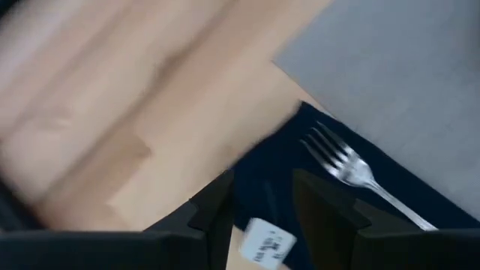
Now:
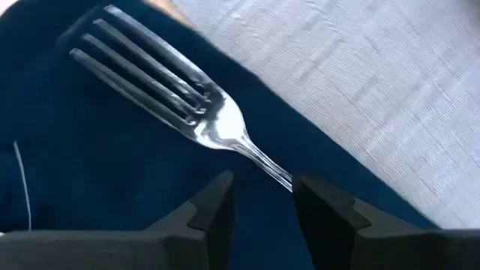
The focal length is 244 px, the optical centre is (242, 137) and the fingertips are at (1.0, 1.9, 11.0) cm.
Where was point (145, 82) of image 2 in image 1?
[326, 154]
